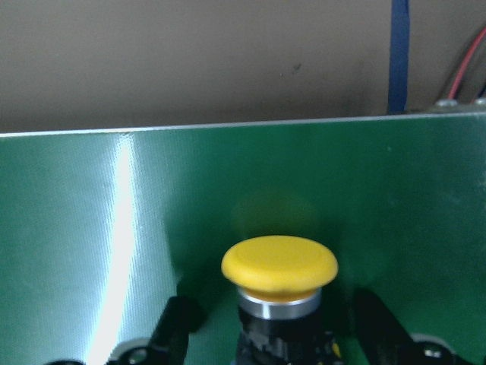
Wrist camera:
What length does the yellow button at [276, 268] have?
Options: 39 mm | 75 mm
39 mm
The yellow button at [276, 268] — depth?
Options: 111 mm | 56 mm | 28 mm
111 mm
